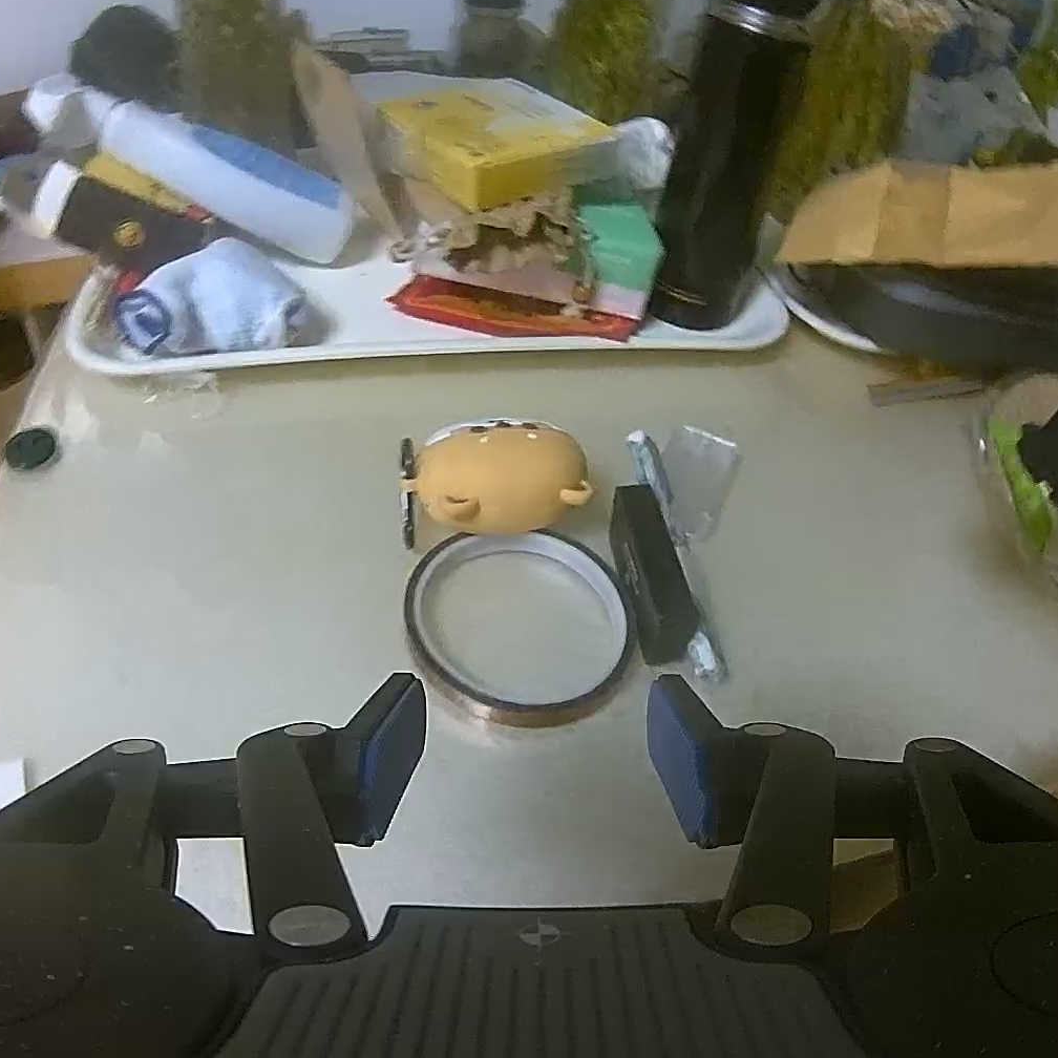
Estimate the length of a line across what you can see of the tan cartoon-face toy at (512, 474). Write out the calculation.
Real size ≈ 7.4 cm
Opposite edges: (401, 488), (587, 466)
Size in the image = sqrt((587 - 401)^2 + (488 - 466)^2) = 187 px
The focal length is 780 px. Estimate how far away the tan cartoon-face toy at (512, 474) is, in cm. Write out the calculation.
Distance from the camera = focal length * real size / size in the image = 780 * 7.4 / 187 = 30.9 cm
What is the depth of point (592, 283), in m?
0.421
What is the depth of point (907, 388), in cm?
44.9
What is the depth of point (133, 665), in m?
0.262
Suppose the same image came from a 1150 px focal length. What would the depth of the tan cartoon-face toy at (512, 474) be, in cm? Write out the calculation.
Distance from the camera = focal length * real size / size in the image = 1150 * 7.4 / 187 = 45.5 cm
